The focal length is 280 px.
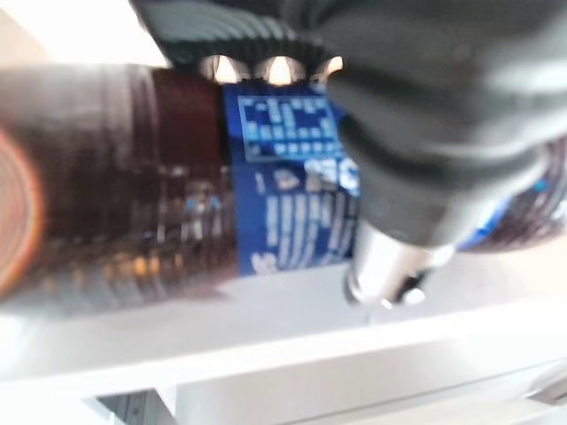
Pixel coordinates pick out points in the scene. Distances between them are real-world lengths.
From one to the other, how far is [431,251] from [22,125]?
0.322 feet

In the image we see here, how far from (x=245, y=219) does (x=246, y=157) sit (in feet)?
0.056

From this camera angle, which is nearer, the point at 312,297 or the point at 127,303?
the point at 127,303

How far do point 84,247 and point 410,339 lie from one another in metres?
0.130

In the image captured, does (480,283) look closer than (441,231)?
No

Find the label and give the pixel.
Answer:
(292, 203)

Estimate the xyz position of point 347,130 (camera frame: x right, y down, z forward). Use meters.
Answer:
(0.013, -0.021, 0.060)

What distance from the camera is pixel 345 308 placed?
0.119 metres

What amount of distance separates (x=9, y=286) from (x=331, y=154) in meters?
0.085

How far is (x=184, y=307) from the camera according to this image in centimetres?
11.3

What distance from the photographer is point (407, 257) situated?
0.225ft

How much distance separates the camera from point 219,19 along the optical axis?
0.063 m

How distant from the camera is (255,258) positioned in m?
0.086

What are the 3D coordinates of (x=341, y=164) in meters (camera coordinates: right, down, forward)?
(0.015, -0.018, 0.077)

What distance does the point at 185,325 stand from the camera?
110 millimetres

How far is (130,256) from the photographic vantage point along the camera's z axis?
0.067 m

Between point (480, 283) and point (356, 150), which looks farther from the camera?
point (480, 283)

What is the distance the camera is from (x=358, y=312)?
0.385 feet
